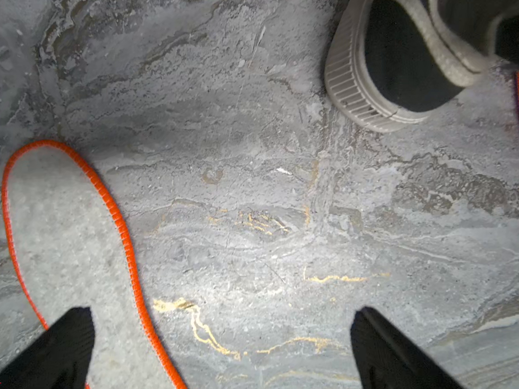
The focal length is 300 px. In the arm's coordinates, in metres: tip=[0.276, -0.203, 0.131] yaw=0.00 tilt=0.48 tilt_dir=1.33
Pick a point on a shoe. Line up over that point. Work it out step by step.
Shoe: at (404, 51)
Going straight down, the gripper lands at: (202, 233)
Error right in the picture ≈ 0.112 m
Error up in the picture ≈ 0.106 m
Picture right, in the arm's axes = (cos(yaw), sin(yaw)) = (cos(0.00), sin(0.00)) = (1.000, 0.000)
Picture up, in the arm's axes = (-sin(yaw), cos(yaw)) = (0.000, 1.000)
Move = error right × picture right + error up × picture up = 0.112 × (1.000, 0.000) + 0.106 × (0.000, 1.000) = (0.112, 0.106) m
New position = tip + move = (0.276, -0.203) + (0.112, 0.106) = (0.388, -0.097) m
Distance to move = √(0.112² + 0.106²) = 0.154 m
Lined up before the move (within 0.02 m)? 0.154 ≥ 0.02, so no
